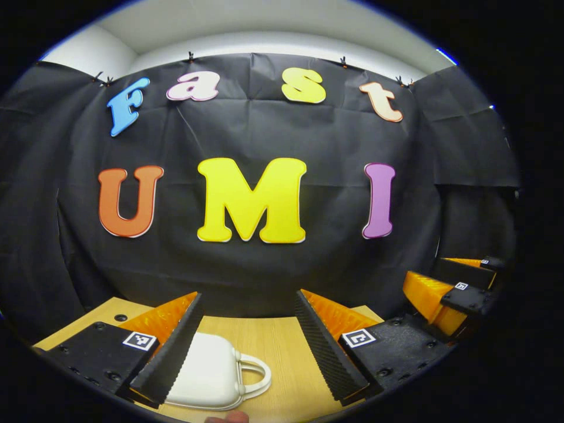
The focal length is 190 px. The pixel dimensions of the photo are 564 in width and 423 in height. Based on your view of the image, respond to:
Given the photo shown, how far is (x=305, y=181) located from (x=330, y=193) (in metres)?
0.09

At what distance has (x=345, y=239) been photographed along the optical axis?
0.58m

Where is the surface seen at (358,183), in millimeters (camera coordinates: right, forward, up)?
(262, 589, 105)

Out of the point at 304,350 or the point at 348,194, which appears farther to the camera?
the point at 348,194

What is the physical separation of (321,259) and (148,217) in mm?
569

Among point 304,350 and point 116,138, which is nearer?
point 304,350

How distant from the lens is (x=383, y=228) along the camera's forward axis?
0.61 m

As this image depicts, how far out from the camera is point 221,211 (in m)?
0.51

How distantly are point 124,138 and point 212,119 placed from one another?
356mm

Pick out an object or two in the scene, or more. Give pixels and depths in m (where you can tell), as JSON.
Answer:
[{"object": "wooden table", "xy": [282, 358]}, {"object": "black cloth wall", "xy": [252, 276], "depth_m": 0.531}, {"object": "tabletop", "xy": [120, 317], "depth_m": 0.332}, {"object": "small white suitcase", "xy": [208, 373]}]

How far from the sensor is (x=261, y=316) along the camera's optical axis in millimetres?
547

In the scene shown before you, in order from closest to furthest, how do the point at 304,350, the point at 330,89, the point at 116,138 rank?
the point at 304,350
the point at 116,138
the point at 330,89

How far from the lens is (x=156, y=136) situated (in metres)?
0.48

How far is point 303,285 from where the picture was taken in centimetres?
56.2

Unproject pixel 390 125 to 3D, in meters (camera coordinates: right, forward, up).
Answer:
(0.488, 0.622, 0.411)

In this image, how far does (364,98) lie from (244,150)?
1.992 ft

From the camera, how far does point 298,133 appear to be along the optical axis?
55.6cm

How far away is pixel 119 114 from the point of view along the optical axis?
0.43 metres
